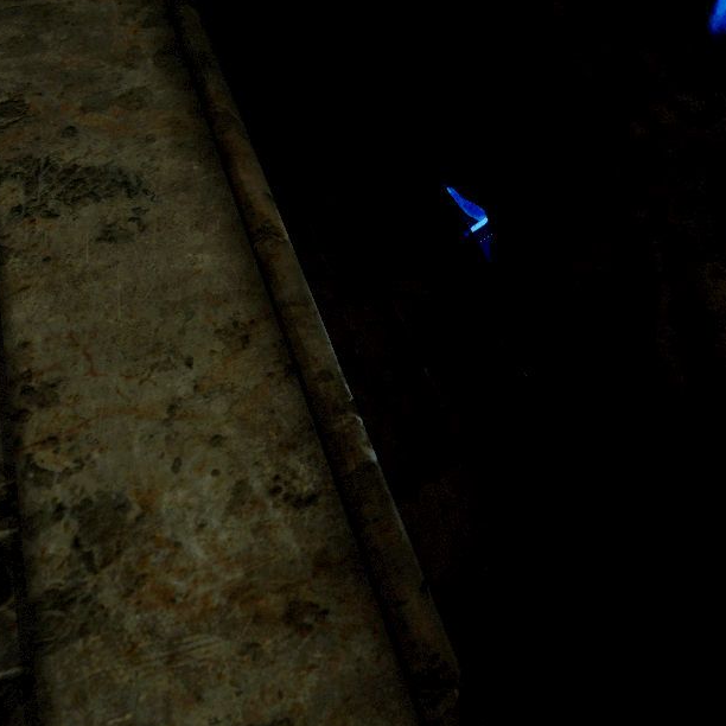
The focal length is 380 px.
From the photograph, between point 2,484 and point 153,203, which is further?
point 153,203

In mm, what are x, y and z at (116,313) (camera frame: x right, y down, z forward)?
(-601, -120, 920)

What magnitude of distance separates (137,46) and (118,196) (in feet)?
2.07

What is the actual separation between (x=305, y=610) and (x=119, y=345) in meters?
0.71

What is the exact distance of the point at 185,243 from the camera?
1.00 meters

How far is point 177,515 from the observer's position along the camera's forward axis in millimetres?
780

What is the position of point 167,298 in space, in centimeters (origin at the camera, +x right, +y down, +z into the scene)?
(-49, -16, 94)

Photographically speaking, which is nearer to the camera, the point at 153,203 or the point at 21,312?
the point at 21,312

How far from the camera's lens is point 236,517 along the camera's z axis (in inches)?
30.9

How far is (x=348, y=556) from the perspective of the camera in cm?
77

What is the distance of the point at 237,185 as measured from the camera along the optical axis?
1.04 m

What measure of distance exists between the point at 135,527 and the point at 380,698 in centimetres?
57

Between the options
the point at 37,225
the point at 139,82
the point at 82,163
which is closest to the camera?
the point at 37,225

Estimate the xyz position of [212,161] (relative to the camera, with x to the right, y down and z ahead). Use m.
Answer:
(-0.44, -0.59, 1.10)

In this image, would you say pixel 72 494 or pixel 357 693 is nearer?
pixel 357 693

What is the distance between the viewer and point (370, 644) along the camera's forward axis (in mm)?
727

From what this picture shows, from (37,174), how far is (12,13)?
2.44 ft

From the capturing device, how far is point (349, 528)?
0.79 m

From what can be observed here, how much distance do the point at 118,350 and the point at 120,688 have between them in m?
0.66

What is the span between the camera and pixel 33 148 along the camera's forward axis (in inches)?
42.3

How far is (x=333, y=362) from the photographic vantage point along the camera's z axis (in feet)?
2.93

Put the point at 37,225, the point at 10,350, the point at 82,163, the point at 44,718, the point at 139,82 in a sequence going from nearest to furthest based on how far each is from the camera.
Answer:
the point at 44,718, the point at 10,350, the point at 37,225, the point at 82,163, the point at 139,82

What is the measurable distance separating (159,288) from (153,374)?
226 millimetres
